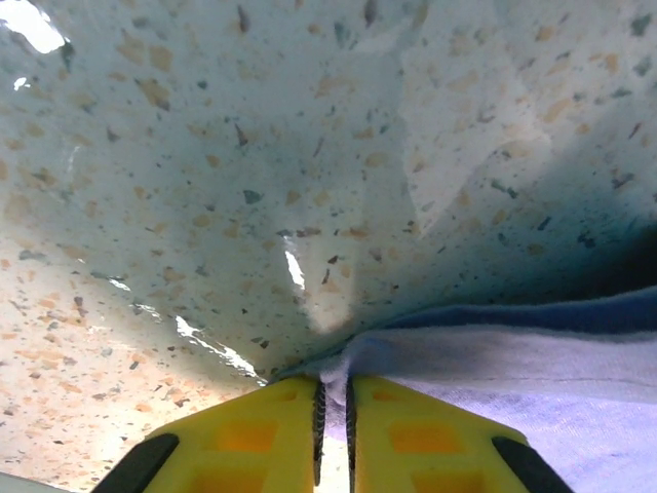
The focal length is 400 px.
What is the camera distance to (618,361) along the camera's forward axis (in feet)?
0.24

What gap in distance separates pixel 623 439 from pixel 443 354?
9.5 centimetres

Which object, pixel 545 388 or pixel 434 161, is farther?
pixel 545 388

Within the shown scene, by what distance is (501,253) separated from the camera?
0.07 meters

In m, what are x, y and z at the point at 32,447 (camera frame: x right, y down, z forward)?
(-0.071, 0.048, 0.095)

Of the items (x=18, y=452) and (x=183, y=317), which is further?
(x=18, y=452)

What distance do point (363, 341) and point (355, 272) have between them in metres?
0.02

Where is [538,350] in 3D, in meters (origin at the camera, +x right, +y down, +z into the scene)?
(0.040, 0.020, 0.076)

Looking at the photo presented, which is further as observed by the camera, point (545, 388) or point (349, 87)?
point (545, 388)

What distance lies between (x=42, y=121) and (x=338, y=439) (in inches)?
3.82

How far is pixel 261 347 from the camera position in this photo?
8.3 centimetres

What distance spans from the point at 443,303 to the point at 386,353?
16mm

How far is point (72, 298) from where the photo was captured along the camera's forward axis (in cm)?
6.8

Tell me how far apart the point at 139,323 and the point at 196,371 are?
0.060ft

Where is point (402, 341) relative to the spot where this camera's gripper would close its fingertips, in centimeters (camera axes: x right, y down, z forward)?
(1.4, -1.5, -1.2)

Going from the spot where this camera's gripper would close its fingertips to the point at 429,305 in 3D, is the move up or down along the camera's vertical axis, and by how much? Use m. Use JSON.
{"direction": "up", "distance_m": 0.022}

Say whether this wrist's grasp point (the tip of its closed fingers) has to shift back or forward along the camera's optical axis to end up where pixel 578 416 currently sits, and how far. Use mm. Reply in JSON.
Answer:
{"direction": "forward", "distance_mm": 19}

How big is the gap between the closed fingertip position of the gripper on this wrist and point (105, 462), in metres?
0.07

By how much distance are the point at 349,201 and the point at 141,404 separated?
0.07m

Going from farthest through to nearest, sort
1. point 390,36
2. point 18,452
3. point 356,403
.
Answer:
point 18,452 → point 356,403 → point 390,36

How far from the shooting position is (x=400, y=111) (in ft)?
0.18

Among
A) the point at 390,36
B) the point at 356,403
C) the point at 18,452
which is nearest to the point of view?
the point at 390,36

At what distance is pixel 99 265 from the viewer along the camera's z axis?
65 mm

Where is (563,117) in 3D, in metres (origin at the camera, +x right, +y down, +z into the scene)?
(0.035, -0.019, 0.059)

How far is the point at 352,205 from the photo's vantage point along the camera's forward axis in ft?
0.21

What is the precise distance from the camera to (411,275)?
7.5cm

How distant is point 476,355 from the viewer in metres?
0.08
